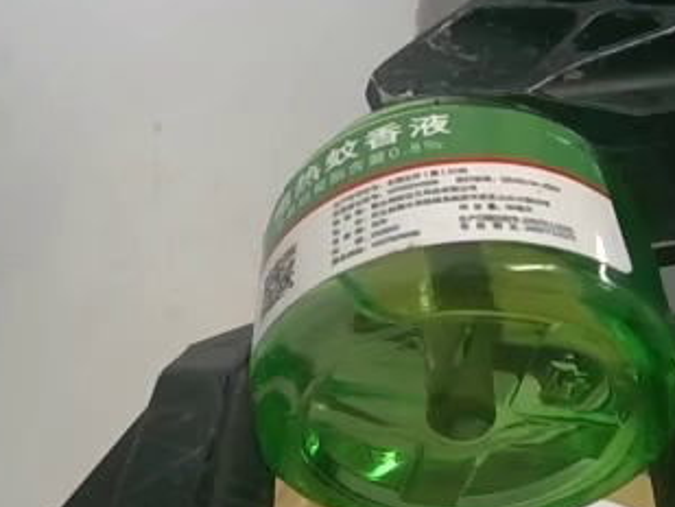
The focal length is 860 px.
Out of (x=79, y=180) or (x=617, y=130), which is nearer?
(x=617, y=130)

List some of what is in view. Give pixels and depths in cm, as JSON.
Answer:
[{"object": "green liquid bottle", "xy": [457, 344], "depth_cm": 7.4}]

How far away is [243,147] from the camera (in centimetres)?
43.5

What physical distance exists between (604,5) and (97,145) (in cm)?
25.1

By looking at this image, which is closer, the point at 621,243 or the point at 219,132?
the point at 621,243

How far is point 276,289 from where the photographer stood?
79mm

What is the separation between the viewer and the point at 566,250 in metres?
0.07

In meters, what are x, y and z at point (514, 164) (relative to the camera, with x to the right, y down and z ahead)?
(0.016, -0.008, 0.076)

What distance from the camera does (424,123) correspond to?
81mm

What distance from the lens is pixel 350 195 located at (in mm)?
79

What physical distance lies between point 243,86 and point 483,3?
0.33 meters

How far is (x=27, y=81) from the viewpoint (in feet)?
0.91

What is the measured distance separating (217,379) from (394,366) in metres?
0.02

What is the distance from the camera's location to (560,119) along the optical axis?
88mm

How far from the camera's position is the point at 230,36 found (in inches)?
15.80

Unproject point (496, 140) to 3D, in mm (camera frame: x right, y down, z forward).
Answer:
(15, -10, 78)

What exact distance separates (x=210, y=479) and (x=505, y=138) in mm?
39

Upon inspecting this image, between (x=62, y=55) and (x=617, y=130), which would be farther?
(x=62, y=55)
